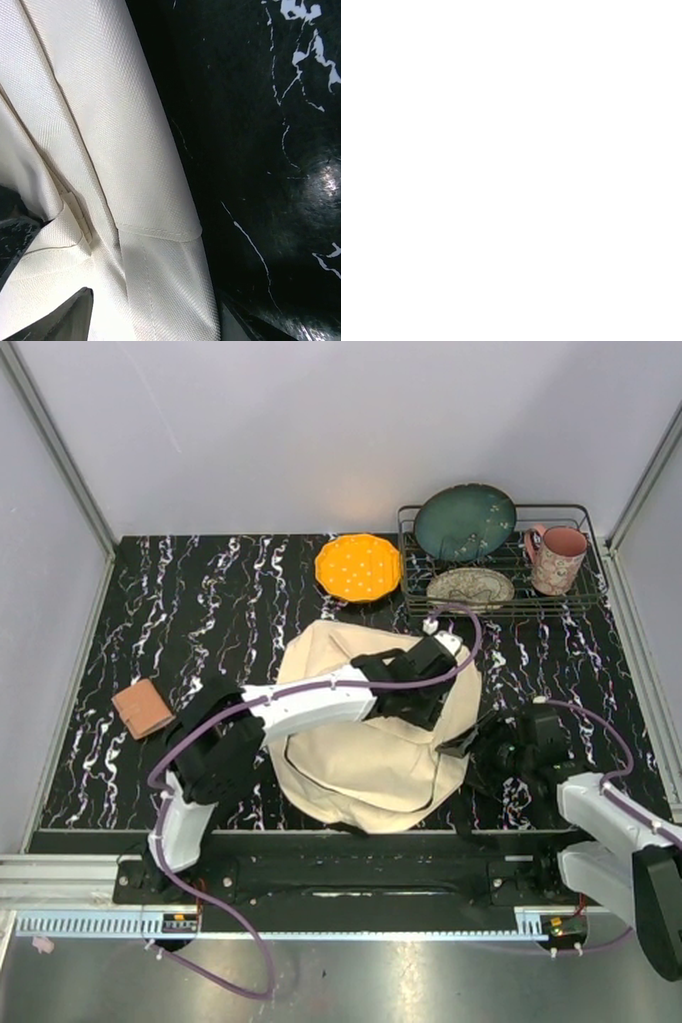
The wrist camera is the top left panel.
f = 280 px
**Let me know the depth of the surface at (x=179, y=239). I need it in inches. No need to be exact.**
5 in.

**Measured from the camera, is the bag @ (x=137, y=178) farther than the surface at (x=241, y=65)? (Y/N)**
Y.

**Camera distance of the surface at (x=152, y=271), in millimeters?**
139 mm.

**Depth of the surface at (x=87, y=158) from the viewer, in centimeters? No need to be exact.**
15 cm.

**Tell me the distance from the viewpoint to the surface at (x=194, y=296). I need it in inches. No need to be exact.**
5 in.

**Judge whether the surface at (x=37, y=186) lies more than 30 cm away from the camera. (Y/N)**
N.

